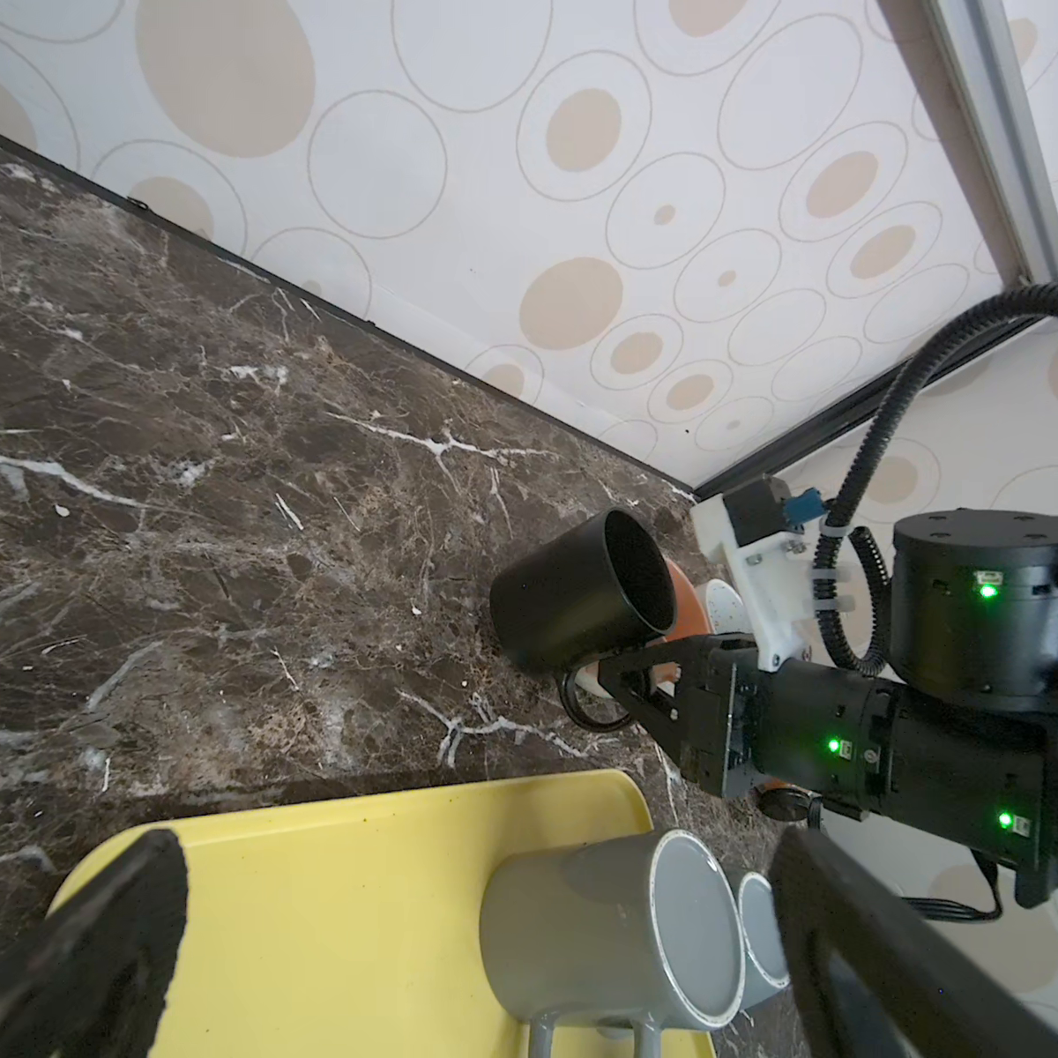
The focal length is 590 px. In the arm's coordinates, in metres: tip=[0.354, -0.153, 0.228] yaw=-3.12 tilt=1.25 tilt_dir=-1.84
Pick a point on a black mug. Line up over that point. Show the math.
Black mug: at (569, 600)
Going straight down, the gripper lands at: (106, 975)
Error right in the picture ≈ 0.178 m
Error up in the picture ≈ 0.178 m
Picture right, in the arm's axes = (cos(yaw), sin(yaw)) = (cos(-3.12), sin(-3.12)) = (-1.000, -0.022)
Picture up, in the arm's axes = (-sin(yaw), cos(yaw)) = (0.022, -1.000)
Move = error right × picture right + error up × picture up = 0.178 × (-1.000, -0.022) + 0.178 × (0.022, -1.000) = (-0.174, -0.182) m
Target = tip + move = (0.354, -0.153) + (-0.174, -0.182) = (0.180, -0.335) m
Distance to move = √((-0.174)² + (-0.182)²) = 0.252 m
Lined up before the move (within 0.02 m)? 0.252 ≥ 0.02, so no
